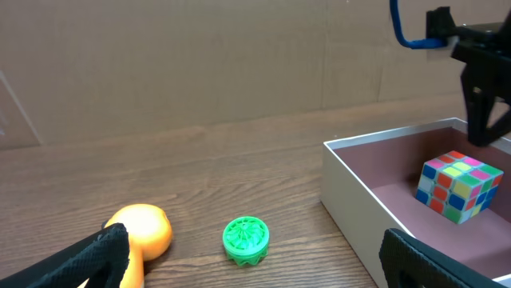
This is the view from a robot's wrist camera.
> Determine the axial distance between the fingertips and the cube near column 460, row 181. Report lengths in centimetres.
16.5 centimetres
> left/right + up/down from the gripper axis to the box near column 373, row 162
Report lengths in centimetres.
right 15.2 centimetres, down 9.8 centimetres
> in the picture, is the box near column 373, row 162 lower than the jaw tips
no
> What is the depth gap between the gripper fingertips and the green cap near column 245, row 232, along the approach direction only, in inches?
5.6 inches
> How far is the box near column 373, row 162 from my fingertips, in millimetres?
287 millimetres
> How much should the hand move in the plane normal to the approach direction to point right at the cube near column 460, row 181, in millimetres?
right 223 millimetres, down 87 millimetres
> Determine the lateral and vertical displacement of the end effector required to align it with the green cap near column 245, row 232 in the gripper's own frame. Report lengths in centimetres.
left 1.2 centimetres, down 13.9 centimetres
